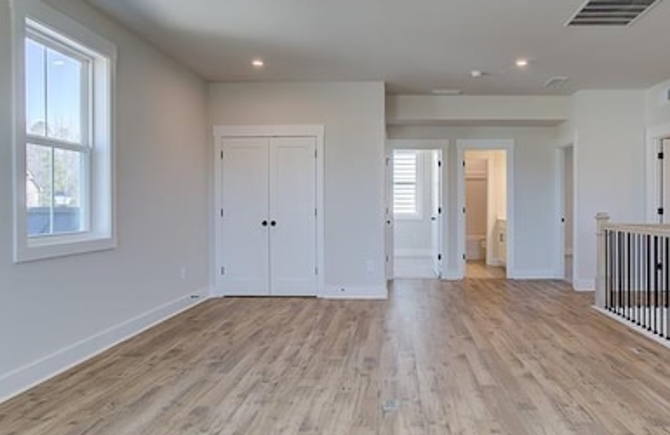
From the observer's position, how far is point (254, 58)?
4802mm

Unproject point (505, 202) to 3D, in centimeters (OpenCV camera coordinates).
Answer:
(291, -26, 766)

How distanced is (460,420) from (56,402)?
2.27m

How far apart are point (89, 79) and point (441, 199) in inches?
191

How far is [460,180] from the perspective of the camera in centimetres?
701

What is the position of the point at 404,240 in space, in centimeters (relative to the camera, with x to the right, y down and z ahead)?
(155, 49, 1005)

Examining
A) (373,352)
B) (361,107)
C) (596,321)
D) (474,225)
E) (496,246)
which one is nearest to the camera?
(373,352)

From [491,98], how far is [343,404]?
15.9 feet

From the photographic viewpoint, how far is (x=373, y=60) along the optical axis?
15.5 ft

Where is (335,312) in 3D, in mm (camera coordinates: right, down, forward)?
(29, 991, 4999)

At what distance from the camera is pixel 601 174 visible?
5700 mm

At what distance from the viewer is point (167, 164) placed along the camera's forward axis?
194 inches

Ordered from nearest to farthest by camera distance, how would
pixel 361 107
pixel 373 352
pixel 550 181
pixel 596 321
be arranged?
pixel 373 352 → pixel 596 321 → pixel 361 107 → pixel 550 181

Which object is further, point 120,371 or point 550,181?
point 550,181

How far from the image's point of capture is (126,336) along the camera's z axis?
415cm

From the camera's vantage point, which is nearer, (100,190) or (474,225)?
(100,190)

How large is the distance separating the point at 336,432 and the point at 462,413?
69 centimetres

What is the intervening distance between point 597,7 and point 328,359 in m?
3.28

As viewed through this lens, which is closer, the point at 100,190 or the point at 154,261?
the point at 100,190

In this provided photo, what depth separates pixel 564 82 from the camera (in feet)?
17.5

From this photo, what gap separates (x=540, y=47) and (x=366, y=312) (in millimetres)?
3132

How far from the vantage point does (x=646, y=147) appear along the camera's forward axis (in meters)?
5.60

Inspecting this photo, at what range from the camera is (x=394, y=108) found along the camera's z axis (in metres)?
6.27
